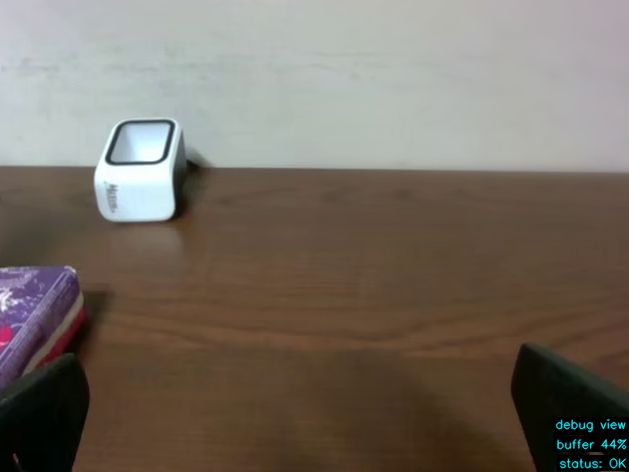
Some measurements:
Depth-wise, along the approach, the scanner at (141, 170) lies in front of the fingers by 15 inches.
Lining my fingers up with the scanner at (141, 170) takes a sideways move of 7 inches to the left.
